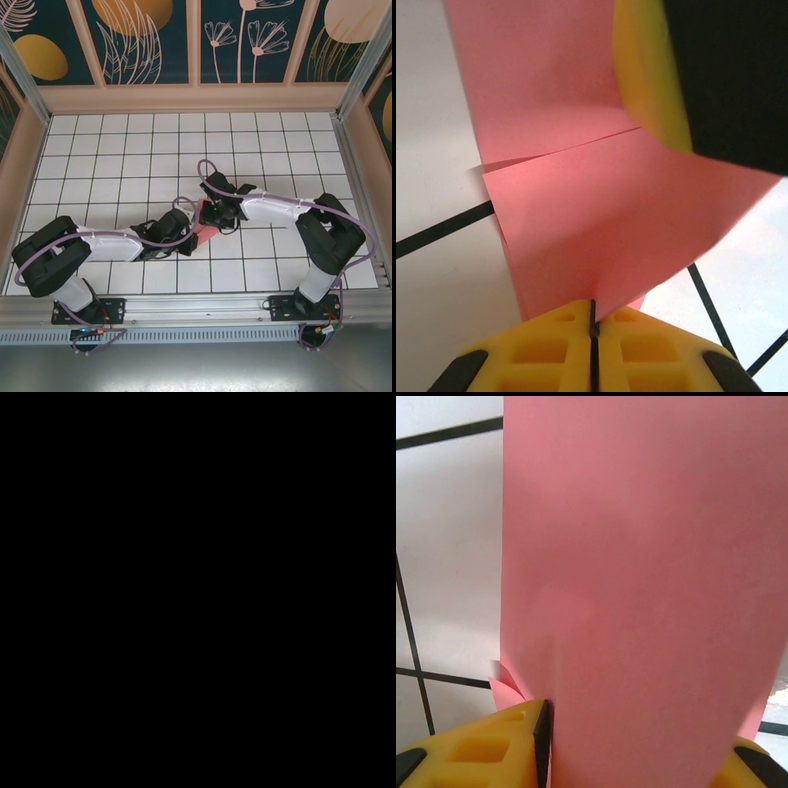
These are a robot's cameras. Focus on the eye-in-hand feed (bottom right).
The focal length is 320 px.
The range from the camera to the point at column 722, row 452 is 8.4 cm.
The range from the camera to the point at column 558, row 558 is 10.8 cm.
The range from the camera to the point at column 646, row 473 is 9.1 cm.
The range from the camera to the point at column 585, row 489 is 9.9 cm.
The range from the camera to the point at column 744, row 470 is 8.3 cm.
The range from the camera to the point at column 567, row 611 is 11.1 cm.
